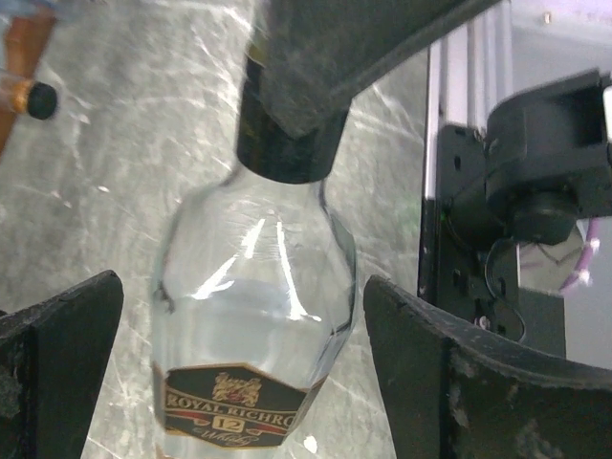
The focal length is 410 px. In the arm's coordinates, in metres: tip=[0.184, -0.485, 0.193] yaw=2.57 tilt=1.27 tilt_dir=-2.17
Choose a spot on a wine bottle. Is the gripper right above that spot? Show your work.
Wine bottle: pixel (255, 296)
Going straight down, the gripper lands at: (241, 280)
Error right in the image ~ 0.003 m
Error up in the image ~ -0.012 m
Image right, in the arm's axes = (cos(yaw), sin(yaw)) = (cos(2.57), sin(2.57)) = (-0.841, 0.541)
Image up, in the arm's axes = (-sin(yaw), cos(yaw)) = (-0.541, -0.841)
Move = error right * image right + error up * image up = 0.003 * (-0.841, 0.541) + (-0.012) * (-0.541, -0.841) = (0.004, 0.012) m
Target = tip + move = (0.184, -0.485) + (0.004, 0.012) = (0.188, -0.473) m
Length of the move = sqrt(0.004**2 + 0.012**2) = 0.013 m
Lined up (within 0.02 m)? 0.013 < 0.02, so yes
